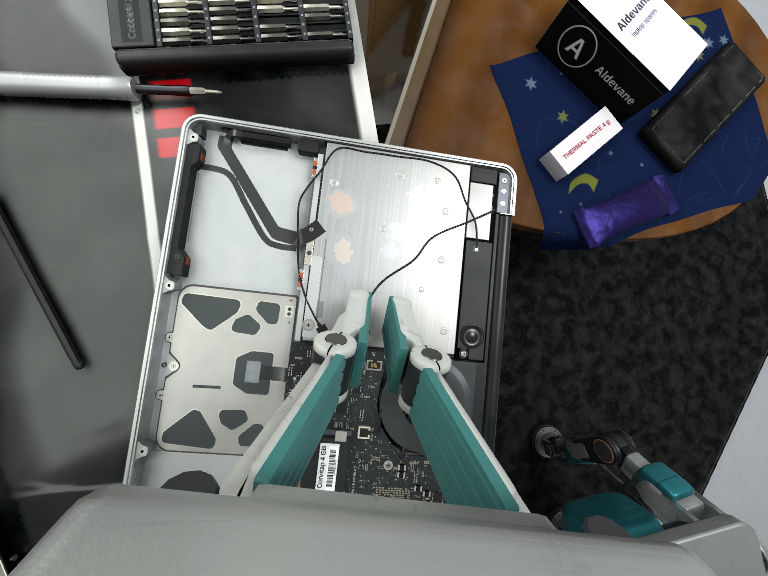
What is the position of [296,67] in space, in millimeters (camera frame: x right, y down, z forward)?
(-65, -164, 233)

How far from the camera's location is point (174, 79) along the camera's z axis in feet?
0.730

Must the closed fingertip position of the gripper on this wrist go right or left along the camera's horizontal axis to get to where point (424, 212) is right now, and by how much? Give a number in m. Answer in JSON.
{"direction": "right", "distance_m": 0.032}

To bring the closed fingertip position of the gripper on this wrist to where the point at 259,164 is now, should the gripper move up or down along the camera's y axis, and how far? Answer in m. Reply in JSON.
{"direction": "up", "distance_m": 0.105}

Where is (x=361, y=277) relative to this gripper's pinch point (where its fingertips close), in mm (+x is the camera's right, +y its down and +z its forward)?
(-11, -27, 36)

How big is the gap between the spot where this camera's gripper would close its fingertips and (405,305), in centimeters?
1.9

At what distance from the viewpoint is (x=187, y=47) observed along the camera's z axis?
21.2cm

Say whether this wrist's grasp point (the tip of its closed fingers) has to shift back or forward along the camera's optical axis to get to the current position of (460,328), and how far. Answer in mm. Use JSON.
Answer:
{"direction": "forward", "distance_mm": 42}

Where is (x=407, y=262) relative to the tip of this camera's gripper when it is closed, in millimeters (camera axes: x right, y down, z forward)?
(20, -37, 40)

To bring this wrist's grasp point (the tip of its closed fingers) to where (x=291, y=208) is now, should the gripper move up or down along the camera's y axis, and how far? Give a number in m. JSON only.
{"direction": "up", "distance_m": 0.075}

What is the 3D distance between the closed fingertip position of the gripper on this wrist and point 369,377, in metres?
0.053

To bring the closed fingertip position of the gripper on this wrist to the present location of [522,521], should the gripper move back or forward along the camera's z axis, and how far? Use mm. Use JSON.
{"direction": "back", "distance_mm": 115}

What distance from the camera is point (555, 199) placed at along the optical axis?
1.642 ft

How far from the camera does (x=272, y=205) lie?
213 millimetres

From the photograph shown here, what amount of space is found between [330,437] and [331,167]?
0.581 feet

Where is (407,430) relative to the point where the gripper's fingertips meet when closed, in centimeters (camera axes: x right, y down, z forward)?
(1.9, 7.3, 3.2)

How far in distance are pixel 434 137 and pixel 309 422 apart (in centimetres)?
49.3

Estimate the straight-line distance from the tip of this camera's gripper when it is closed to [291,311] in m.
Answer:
0.069

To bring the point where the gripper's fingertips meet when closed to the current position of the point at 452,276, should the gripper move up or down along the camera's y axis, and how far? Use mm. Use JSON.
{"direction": "up", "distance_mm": 28}

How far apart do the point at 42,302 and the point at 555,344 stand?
1157 mm
